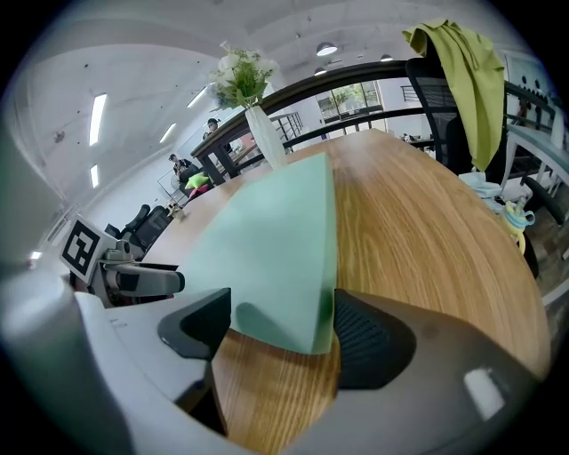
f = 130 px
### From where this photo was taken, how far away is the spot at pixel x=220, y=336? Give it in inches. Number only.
2.6

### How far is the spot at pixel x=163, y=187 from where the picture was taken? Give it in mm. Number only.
4081

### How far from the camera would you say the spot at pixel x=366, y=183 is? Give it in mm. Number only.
204

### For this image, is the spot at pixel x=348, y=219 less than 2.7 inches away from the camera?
no

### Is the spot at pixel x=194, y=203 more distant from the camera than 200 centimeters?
no

